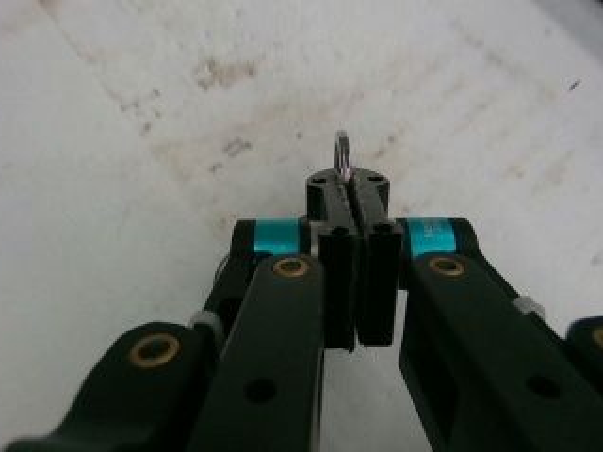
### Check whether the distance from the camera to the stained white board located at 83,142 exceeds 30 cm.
nope

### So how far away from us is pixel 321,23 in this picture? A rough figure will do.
Roughly 15 cm from the viewpoint.

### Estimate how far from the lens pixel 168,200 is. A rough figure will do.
Roughly 13 cm from the viewpoint.

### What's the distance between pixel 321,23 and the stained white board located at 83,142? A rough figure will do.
Best guess: 9 cm.

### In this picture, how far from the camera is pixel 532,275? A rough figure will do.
Close to 12 cm.

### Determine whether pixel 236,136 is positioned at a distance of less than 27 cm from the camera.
yep

